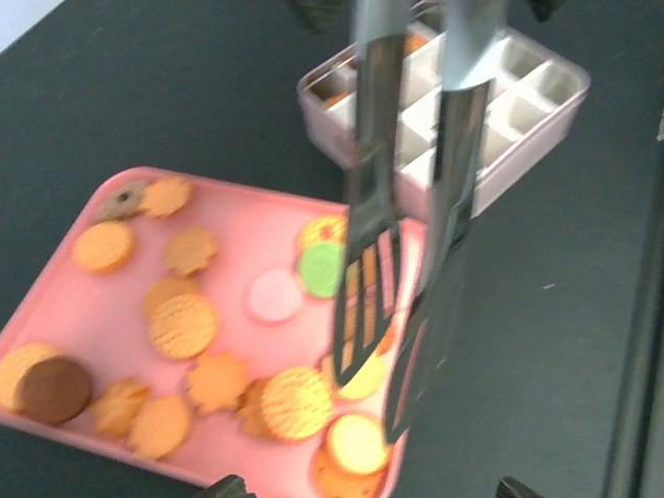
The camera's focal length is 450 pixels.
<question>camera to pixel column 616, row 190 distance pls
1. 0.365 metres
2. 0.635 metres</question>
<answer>1</answer>
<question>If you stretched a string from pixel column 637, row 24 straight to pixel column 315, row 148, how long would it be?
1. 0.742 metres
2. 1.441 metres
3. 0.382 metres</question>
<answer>3</answer>
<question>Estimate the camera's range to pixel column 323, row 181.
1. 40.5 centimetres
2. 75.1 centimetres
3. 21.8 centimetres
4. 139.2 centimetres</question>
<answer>1</answer>
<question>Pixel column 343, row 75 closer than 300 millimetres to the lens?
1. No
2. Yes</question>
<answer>1</answer>
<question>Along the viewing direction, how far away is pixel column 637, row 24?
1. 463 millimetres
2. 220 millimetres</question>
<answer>1</answer>
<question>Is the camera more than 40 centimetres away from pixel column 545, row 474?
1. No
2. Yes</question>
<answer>1</answer>
